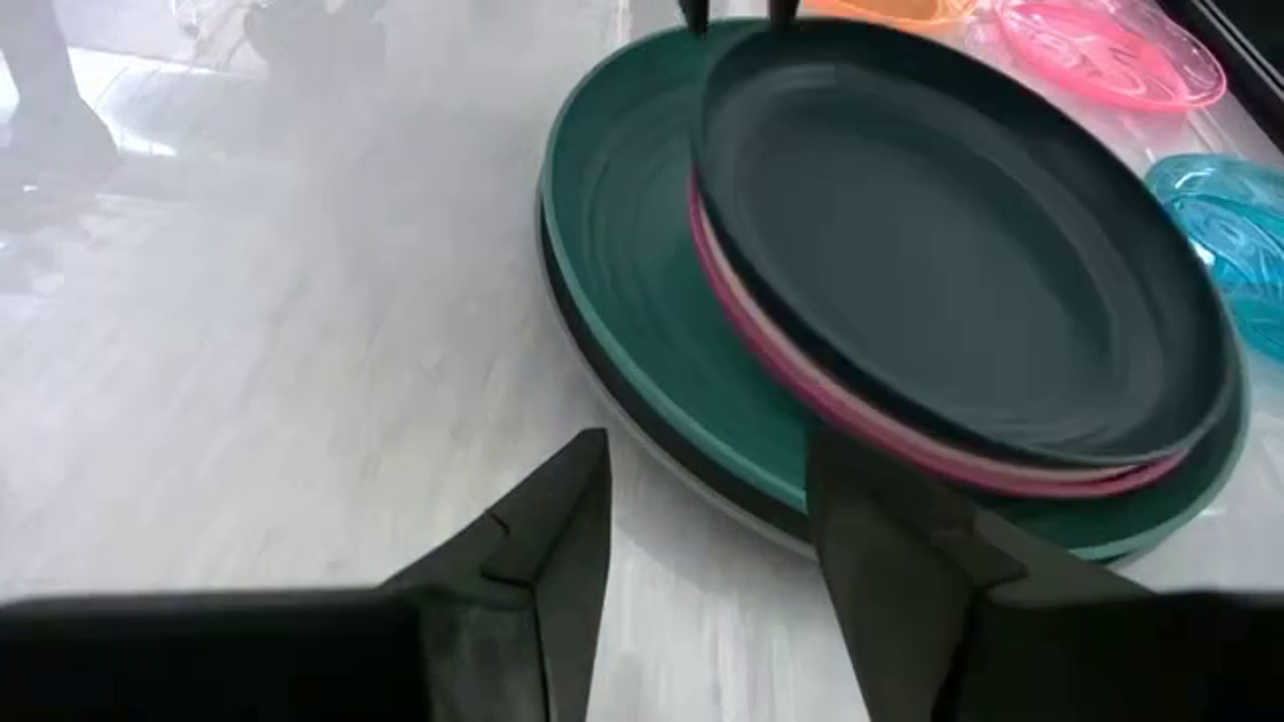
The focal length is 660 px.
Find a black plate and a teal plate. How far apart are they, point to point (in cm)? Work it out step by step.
Black plate: at (959, 253), depth ≈ 24.3 cm
Teal plate: at (675, 368), depth ≈ 21.1 cm
Difference in the image plane ≈ 11.6 cm
Depth difference = 24.3 - 21.1 = 3.2 cm
Distance = sqrt(difference in the image plane^2 + depth difference^2) = sqrt(11.6^2 + 3.2^2) = 12.0 cm
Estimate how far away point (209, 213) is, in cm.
22.9
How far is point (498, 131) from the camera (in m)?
0.283
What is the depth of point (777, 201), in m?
0.226
